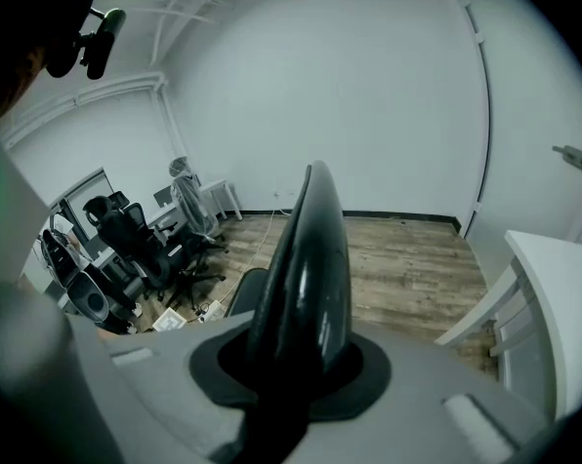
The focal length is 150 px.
[request] Is the spot at (259, 135) or is the spot at (390, 118) the farther one from the camera?
A. the spot at (259, 135)
B. the spot at (390, 118)
[reply] A. the spot at (259, 135)
[request] Camera-to-spot at (307, 153) range?
A. 10 feet
B. 5 feet
C. 1 foot
D. 2 feet
[reply] B. 5 feet
[request] how much deeper in the frame is the spot at (243, 217) than the spot at (245, 244)
A. 1 foot
B. 2 feet
[reply] B. 2 feet
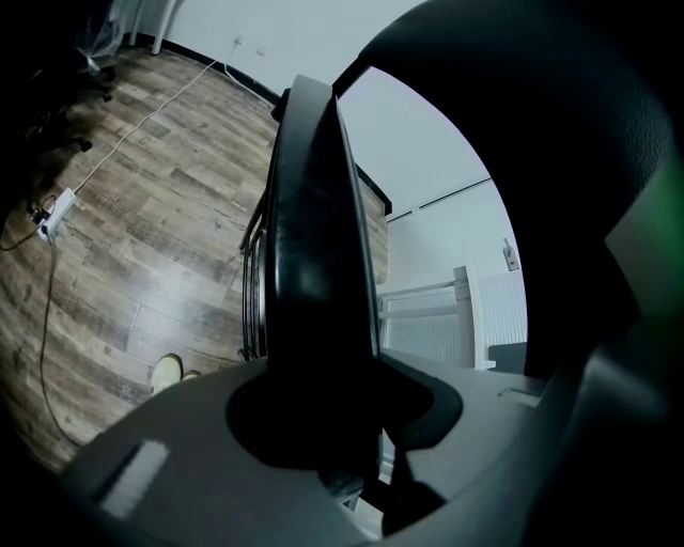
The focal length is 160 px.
[request] Is the spot at (239, 158) or is the spot at (213, 203) the farther one from the camera?
A. the spot at (239, 158)
B. the spot at (213, 203)
[reply] A. the spot at (239, 158)
[request] Camera-to-spot at (416, 314) range?
A. 7 feet
B. 3 feet
C. 36 feet
D. 16 feet
[reply] B. 3 feet
